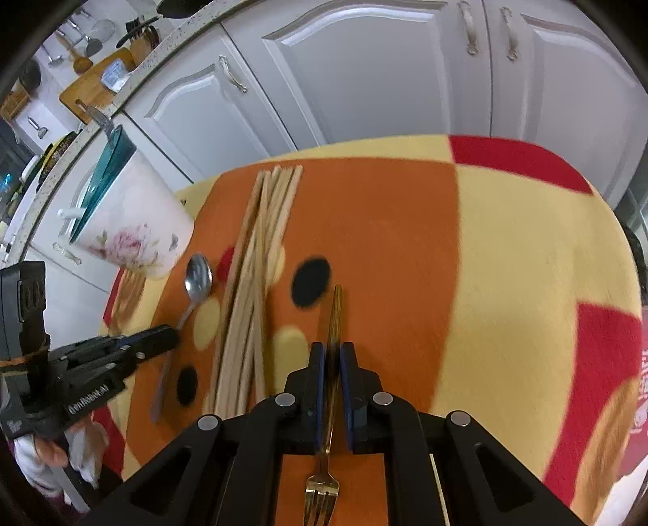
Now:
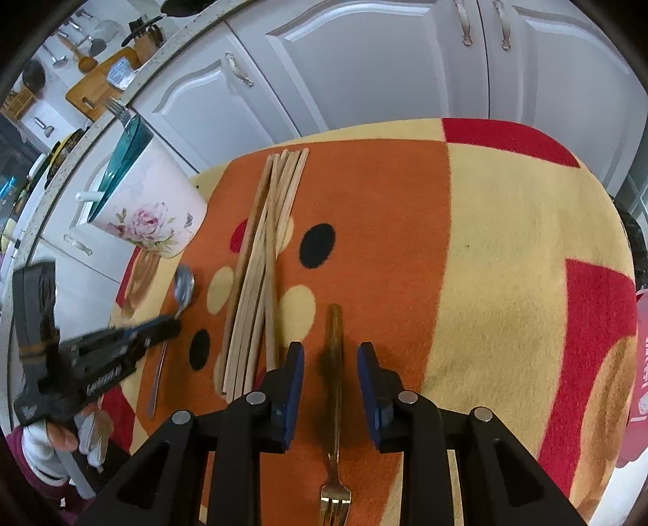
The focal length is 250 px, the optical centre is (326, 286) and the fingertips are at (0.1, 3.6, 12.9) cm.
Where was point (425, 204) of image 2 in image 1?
[430, 236]
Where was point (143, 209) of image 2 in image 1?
[125, 231]
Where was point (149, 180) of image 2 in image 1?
[129, 201]
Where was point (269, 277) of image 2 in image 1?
[258, 314]
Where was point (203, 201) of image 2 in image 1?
[189, 220]
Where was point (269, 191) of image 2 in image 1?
[259, 213]
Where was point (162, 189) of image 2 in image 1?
[144, 210]
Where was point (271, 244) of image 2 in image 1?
[260, 276]
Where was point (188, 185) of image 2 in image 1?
[173, 202]
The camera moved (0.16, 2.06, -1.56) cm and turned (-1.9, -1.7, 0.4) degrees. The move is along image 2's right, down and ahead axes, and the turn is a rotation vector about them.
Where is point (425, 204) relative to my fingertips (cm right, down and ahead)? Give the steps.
In image 1: (430, 236)
Lens distortion: too large to triangulate
Estimated depth ≈ 15.6 cm
Right of the camera ≈ 6.8 cm
Down from the camera ≈ -5.7 cm
From the fingertips = (right, down, depth) − fingertips = (6.8, -5.7, 15.6) − (0.1, 3.6, 12.9) = (6.7, -9.3, 2.7) cm
If I closed now, would that point be between the fingertips? no
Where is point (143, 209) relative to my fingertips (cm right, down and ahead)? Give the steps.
In image 1: (125, 231)
Lens distortion: too large to triangulate
Estimated depth ≈ 18.4 cm
Right of the camera ≈ -17.5 cm
Down from the camera ≈ -7.4 cm
From the fingertips = (right, down, depth) − fingertips = (-17.5, -7.4, 18.4) − (0.1, 3.6, 12.9) = (-17.6, -11.0, 5.5) cm
If I closed now, would that point be between the fingertips? no
